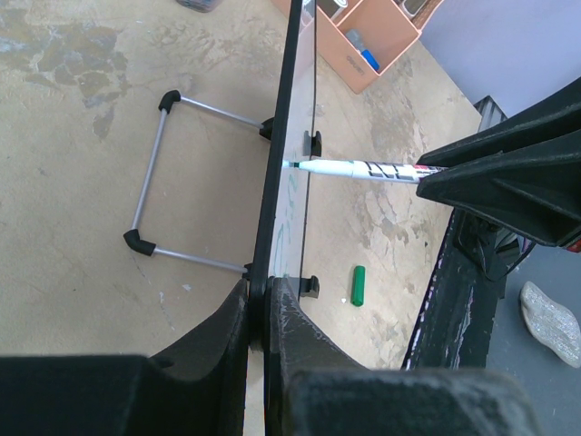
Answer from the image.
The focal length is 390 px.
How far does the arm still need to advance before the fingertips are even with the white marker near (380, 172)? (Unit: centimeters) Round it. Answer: about 8 centimeters
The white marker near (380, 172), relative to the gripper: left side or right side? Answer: right
